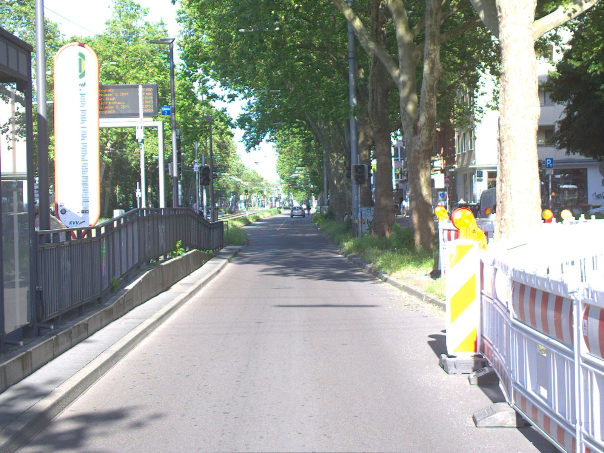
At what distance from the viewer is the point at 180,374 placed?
11.8 meters

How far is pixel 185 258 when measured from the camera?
80.6ft

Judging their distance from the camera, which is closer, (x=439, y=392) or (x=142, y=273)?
(x=439, y=392)

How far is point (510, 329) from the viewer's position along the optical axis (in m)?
10.4

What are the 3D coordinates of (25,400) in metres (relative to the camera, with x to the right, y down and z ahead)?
(-2.03, 1.27, 9.51)

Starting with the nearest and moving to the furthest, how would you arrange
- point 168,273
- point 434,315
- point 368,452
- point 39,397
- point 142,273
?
point 368,452, point 39,397, point 434,315, point 142,273, point 168,273

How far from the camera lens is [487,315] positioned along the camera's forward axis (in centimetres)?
1226

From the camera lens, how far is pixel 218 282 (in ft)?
83.7

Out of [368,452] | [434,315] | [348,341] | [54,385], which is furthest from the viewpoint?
[434,315]

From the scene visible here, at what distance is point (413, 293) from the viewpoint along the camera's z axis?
74.3ft

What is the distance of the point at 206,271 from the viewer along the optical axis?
2804 centimetres

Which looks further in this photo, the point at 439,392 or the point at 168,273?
the point at 168,273

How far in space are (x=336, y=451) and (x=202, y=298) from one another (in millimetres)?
13349

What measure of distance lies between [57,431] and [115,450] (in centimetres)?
82

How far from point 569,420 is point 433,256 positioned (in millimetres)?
20551

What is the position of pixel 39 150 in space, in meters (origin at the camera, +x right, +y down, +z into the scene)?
(-2.41, -0.69, 11.88)

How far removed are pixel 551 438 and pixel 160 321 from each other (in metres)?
9.02

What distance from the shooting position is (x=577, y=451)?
7038mm

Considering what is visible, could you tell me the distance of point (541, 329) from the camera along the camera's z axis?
8097 millimetres

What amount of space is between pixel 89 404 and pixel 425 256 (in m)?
18.3

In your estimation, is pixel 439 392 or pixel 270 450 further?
pixel 439 392

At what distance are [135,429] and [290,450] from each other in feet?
4.15

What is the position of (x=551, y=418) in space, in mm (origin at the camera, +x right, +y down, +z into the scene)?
(1505, 1151, 7811)
